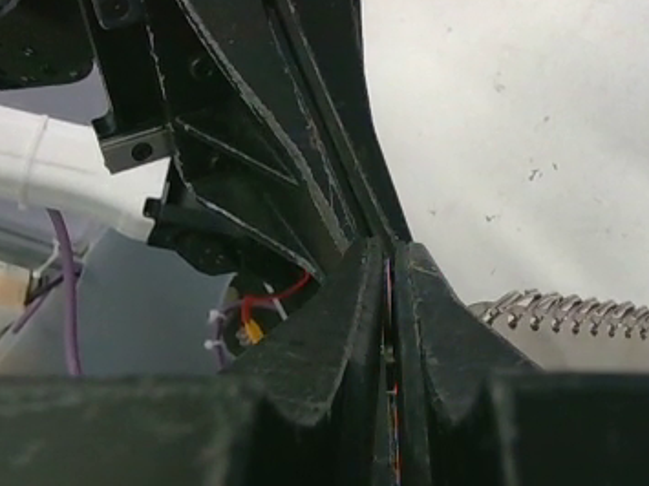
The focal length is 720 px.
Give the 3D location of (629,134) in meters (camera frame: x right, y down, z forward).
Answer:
(0.196, -0.069, 0.440)

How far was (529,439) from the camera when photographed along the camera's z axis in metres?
0.035

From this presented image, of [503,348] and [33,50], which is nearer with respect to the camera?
[503,348]

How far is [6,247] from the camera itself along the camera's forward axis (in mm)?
805

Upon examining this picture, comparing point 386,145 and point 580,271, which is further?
point 386,145

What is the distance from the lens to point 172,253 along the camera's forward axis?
743 millimetres

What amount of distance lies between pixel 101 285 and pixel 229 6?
0.693 m

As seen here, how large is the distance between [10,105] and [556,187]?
0.550m

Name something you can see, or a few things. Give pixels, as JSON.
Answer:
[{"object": "silvery chain", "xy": [606, 316]}]

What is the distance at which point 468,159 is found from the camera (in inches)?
20.63

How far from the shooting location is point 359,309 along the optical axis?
0.106 meters

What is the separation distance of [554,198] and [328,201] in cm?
34.3

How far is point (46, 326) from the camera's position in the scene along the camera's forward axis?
856mm

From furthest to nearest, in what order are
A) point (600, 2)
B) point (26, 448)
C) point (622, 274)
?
point (600, 2), point (622, 274), point (26, 448)

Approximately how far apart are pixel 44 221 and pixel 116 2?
70.5cm

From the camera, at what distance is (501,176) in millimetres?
499

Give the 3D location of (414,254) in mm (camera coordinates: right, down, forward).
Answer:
(17, 2, 134)

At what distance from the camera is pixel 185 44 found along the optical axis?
0.596ft
